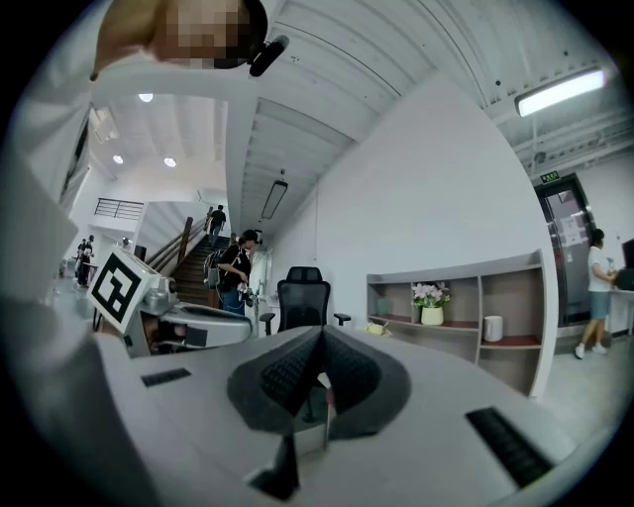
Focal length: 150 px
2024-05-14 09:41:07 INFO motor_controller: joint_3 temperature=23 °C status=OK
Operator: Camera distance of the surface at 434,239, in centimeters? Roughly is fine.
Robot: 71 centimeters.
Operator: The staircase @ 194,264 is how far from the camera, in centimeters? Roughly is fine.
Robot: 333 centimeters.
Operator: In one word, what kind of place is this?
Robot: Office
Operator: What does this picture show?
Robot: A fisheye view of a bright indoor space with a pale desk in front, a black office chair, a low shelf holding a flower pot, a staircase and several people in the background.
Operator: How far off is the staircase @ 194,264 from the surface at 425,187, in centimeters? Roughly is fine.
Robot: 485 centimeters.
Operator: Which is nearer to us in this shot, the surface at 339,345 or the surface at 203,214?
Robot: The surface at 339,345.
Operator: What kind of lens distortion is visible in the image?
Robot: Strong fisheye distortion with dark corners
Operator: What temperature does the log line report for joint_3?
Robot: The log reports a temperature of 23 °C for joint_3.
